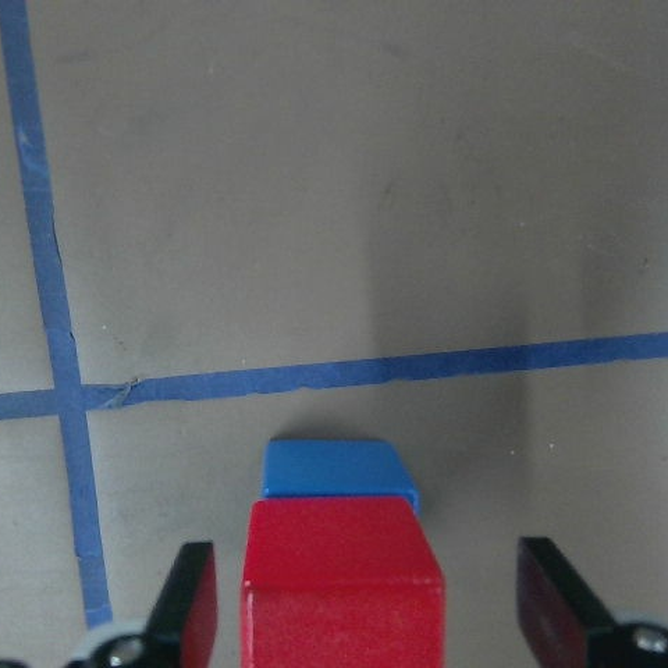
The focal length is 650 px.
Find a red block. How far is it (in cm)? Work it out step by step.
Location: (343, 578)
Edge pixels: (244, 582), (443, 582)
Size in pixels = 443 - 244 = 199 px
Actual size ≈ 4.8 cm
Distance = focal length × actual size / size in pixels = 650 × 4.8 / 199 = 15.7 cm
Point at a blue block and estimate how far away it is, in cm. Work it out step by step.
Location: (299, 466)
Edge pixels: (265, 463), (409, 478)
Size in pixels = √((409 - 265)² + (478 - 463)²) = 145 px
Actual size ≈ 4.9 cm
Distance = focal length × actual size / size in pixels = 650 × 4.9 / 145 = 22.0 cm
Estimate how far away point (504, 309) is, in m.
0.244
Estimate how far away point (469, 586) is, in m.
0.260
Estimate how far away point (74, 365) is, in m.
0.239
